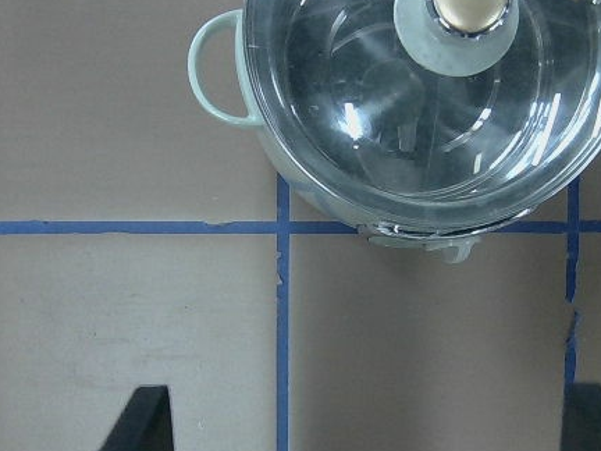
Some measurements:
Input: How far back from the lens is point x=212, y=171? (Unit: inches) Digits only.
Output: 20.6
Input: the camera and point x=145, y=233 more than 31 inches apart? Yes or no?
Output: no
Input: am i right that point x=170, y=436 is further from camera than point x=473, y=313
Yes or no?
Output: no
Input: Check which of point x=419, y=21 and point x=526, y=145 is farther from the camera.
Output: point x=526, y=145
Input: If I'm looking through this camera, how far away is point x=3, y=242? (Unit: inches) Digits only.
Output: 20.4
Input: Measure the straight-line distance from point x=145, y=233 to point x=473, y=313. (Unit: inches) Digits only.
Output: 10.8
